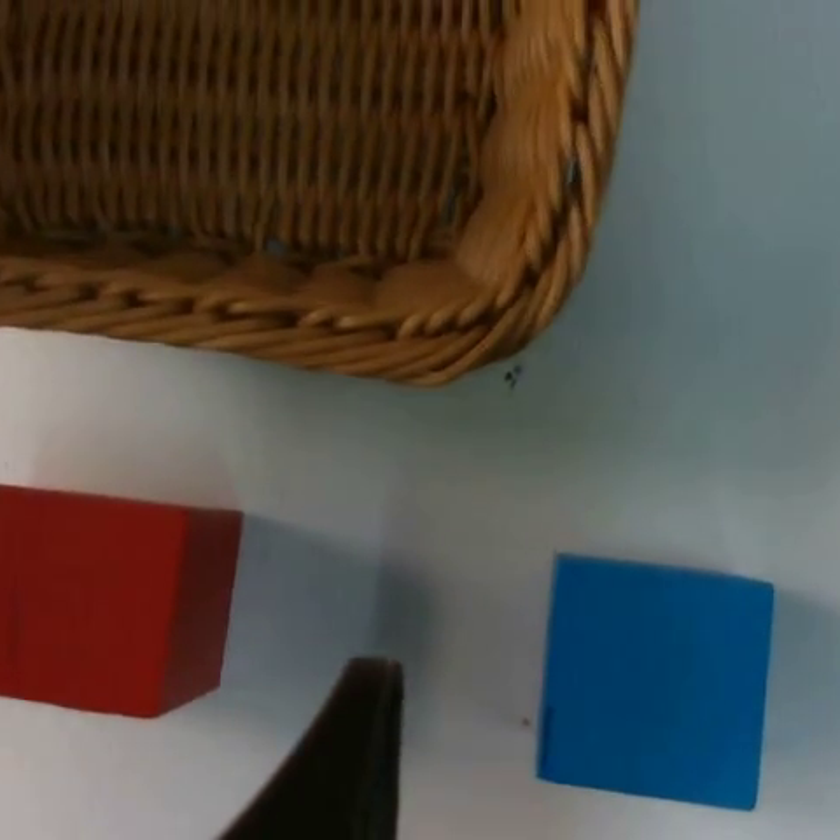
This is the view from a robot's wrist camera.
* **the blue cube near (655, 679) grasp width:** 0.05 m
